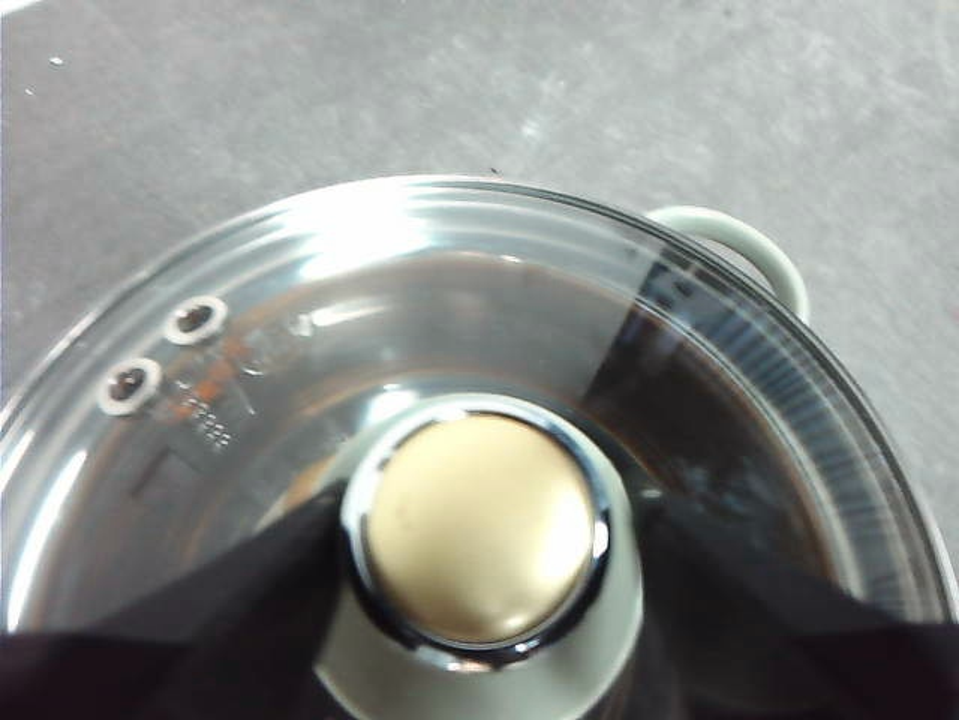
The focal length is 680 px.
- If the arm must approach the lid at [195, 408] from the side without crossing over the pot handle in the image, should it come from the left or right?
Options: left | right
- left
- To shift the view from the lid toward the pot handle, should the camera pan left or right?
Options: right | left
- right
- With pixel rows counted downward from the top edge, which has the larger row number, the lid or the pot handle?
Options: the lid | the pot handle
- the lid
